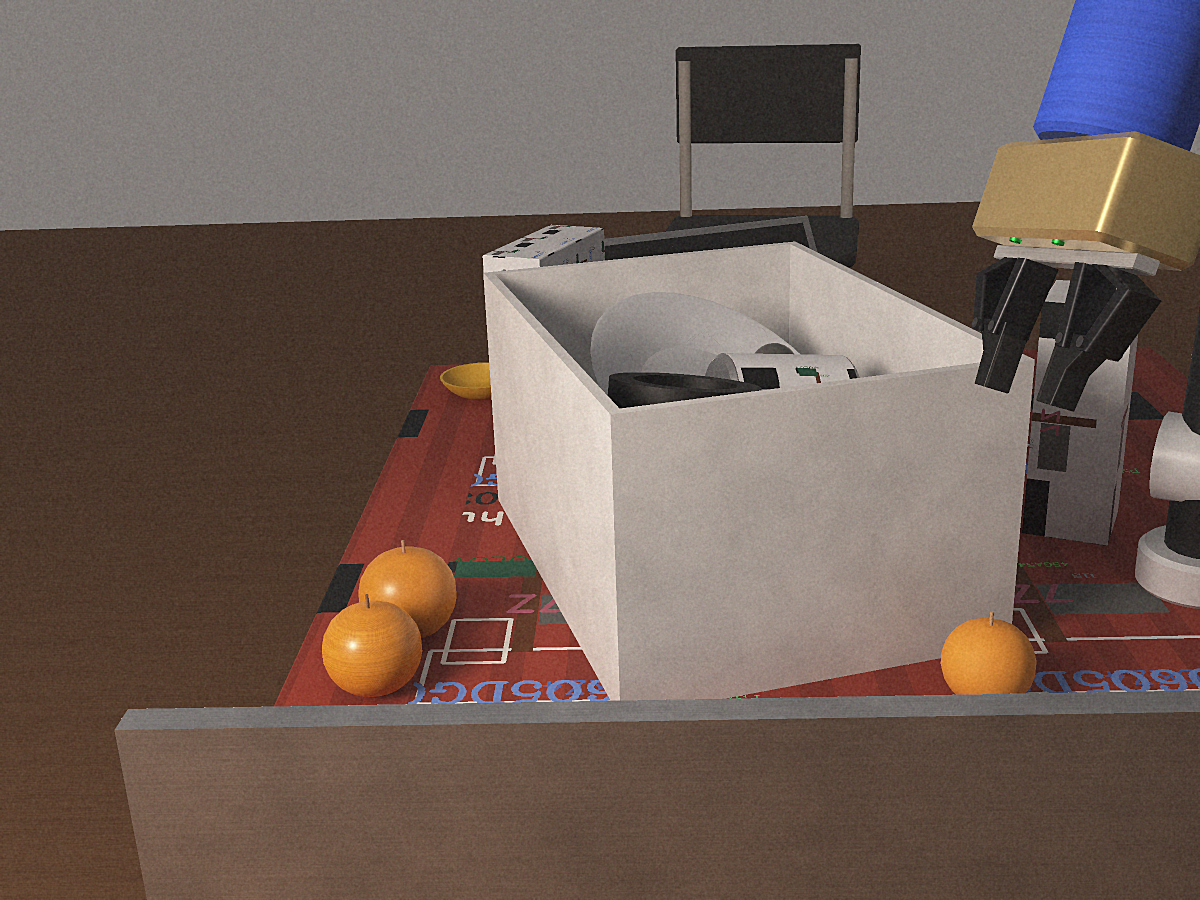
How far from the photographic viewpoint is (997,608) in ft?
3.215

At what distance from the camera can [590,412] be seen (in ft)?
2.921

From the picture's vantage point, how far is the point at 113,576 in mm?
2560

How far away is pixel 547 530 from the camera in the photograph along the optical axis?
1077 mm

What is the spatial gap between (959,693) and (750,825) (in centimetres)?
26.0

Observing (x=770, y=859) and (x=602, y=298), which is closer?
(x=770, y=859)

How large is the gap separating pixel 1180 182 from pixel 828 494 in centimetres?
43.3

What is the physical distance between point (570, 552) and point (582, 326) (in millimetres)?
298

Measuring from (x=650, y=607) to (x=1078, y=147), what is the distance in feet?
1.512

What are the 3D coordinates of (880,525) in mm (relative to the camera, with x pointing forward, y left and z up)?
(927, -192, -52)

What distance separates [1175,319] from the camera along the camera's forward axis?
153.83 inches

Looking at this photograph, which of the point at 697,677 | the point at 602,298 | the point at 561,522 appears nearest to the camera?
the point at 697,677

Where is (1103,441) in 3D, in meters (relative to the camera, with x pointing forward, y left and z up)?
(1.114, -0.415, 0.007)

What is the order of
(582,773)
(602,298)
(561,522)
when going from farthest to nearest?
(602,298)
(561,522)
(582,773)

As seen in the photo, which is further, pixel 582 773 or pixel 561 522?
pixel 561 522

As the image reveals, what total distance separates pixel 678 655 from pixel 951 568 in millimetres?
207

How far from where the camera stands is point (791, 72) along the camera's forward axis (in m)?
3.084

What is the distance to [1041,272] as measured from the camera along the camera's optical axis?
1.871 ft

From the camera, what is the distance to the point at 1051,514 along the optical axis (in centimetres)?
115.5

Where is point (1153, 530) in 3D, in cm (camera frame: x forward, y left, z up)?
(108.8, -44.6, -6.5)

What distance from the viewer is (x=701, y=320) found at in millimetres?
1174

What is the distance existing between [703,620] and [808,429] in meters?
0.148

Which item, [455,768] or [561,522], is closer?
[455,768]
